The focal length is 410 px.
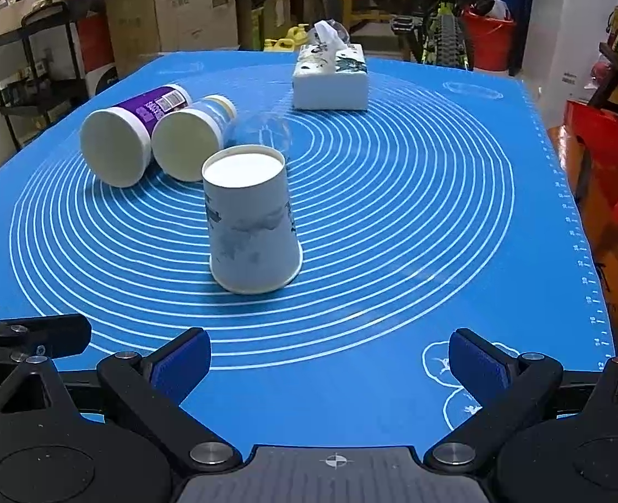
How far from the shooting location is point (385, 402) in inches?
8.15

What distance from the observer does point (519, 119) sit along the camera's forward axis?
0.458 meters

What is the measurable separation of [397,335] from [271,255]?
3.55 inches

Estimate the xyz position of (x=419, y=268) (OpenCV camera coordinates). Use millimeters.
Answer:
(76, 12, 278)

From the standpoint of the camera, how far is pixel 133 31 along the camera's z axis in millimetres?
1028

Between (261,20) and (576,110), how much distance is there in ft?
4.088

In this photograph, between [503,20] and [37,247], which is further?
[503,20]

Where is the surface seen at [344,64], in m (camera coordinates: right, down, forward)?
(0.040, -0.218, 0.447)

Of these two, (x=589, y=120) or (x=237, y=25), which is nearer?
(x=589, y=120)

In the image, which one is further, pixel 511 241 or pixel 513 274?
pixel 511 241

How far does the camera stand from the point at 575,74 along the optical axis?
3.753ft

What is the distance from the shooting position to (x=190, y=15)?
1078 mm

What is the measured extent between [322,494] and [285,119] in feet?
1.482

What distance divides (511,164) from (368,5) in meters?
2.699

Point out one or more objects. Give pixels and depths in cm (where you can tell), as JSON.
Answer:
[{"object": "tissue box", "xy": [331, 76], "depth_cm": 44.2}, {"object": "white cup", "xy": [190, 137], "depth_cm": 34.2}, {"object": "clear plastic cup", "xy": [263, 133]}, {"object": "purple-labelled cup", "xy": [124, 140], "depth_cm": 33.6}]

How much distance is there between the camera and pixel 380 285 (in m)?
0.268

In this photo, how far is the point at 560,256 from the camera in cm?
27.8

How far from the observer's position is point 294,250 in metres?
0.269
